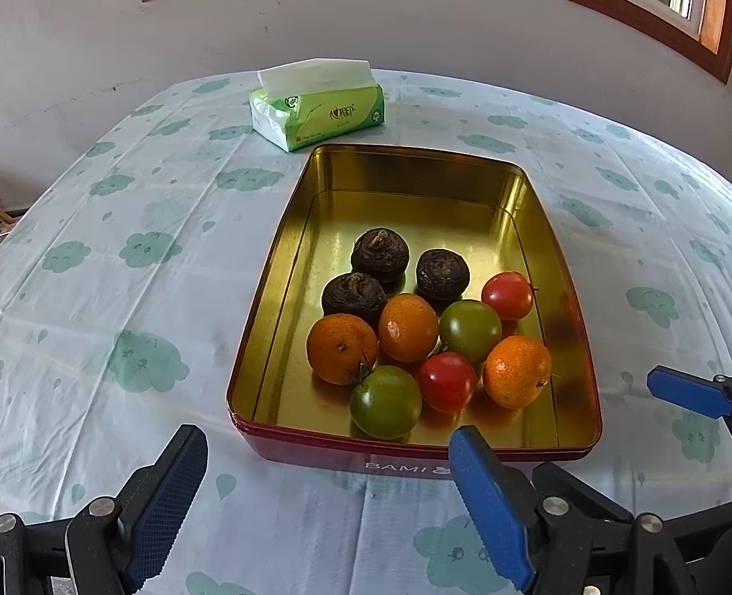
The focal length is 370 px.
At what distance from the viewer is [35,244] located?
29.3cm

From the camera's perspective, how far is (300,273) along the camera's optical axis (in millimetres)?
260

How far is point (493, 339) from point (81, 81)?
134.4cm

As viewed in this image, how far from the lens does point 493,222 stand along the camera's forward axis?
0.308 meters

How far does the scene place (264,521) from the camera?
15.6cm

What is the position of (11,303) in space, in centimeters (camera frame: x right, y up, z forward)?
(-33.8, 0.4, 23.9)

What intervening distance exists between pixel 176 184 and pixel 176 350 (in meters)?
0.212

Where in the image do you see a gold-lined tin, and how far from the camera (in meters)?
[269,283], 0.199 meters

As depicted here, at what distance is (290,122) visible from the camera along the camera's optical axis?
35.3 cm

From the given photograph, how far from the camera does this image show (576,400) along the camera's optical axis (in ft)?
0.564

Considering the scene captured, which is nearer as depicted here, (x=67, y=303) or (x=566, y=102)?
(x=67, y=303)

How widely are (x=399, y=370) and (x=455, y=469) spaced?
7.9 cm

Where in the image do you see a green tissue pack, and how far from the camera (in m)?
(323, 113), 0.365 m

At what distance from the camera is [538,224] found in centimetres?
24.9

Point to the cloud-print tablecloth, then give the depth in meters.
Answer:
(87, 313), 0.234 meters

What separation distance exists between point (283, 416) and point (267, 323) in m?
0.052

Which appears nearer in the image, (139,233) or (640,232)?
(139,233)

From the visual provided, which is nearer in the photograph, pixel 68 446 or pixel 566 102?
pixel 68 446

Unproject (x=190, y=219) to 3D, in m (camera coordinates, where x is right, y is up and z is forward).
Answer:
(-0.154, 0.073, 0.304)

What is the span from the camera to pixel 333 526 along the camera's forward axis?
158 mm
